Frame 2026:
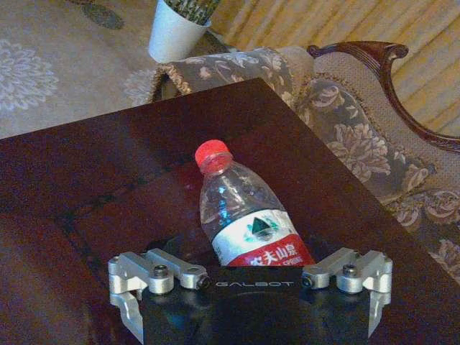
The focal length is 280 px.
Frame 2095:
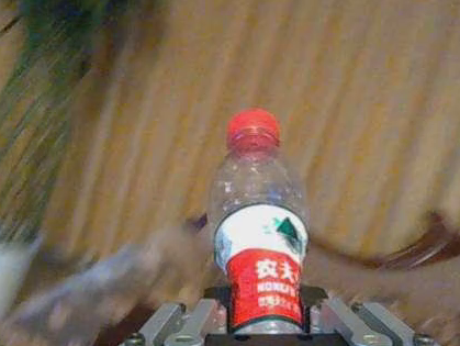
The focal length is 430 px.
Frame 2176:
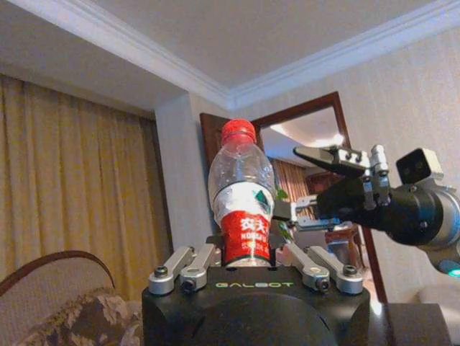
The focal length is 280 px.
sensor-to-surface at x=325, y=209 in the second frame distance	5.8 feet.
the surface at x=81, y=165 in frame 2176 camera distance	7.7 feet.
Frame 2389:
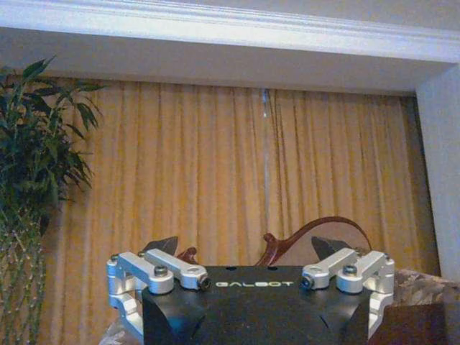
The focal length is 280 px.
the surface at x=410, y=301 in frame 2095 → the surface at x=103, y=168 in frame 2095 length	4.7 feet.
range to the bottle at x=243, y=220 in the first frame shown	0.7 feet.
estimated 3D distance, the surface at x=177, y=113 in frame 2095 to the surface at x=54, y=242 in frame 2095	2.8 feet.
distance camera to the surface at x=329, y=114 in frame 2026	4.1 feet.
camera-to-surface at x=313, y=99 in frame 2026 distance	4.2 feet.
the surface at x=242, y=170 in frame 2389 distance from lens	8.5 feet.
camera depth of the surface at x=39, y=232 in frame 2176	6.4 feet.
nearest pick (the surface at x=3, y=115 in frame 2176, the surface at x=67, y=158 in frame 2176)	The surface at x=3, y=115 in frame 2176.
